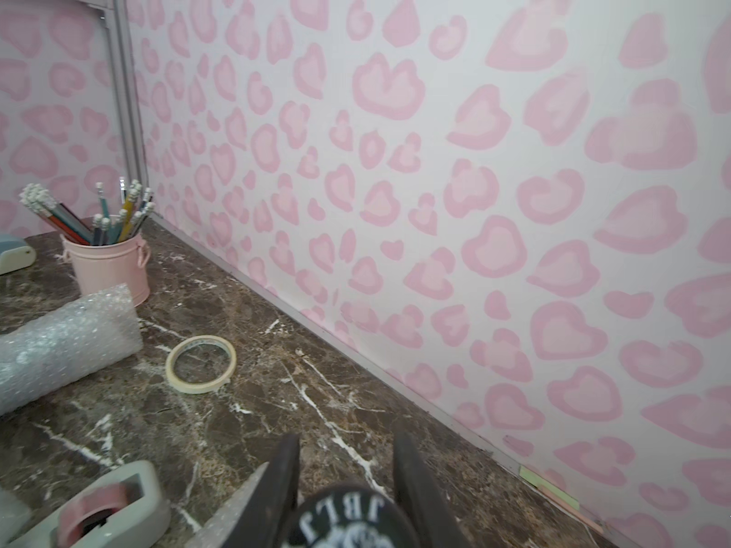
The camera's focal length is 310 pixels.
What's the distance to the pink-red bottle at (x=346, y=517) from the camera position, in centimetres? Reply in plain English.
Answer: Roughly 6.3 cm.
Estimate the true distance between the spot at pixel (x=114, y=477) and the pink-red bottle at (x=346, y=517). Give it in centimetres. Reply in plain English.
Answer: Straight line: 31.9 cm.
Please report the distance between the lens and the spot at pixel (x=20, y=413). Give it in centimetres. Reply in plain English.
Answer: The depth is 31.7 cm.
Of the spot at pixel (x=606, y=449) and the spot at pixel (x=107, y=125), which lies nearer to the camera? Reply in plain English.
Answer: Looks like the spot at pixel (x=606, y=449).
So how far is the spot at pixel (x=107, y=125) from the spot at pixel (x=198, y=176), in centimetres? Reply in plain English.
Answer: ~24.3 cm
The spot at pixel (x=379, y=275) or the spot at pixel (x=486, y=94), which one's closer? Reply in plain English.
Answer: It's the spot at pixel (x=486, y=94).
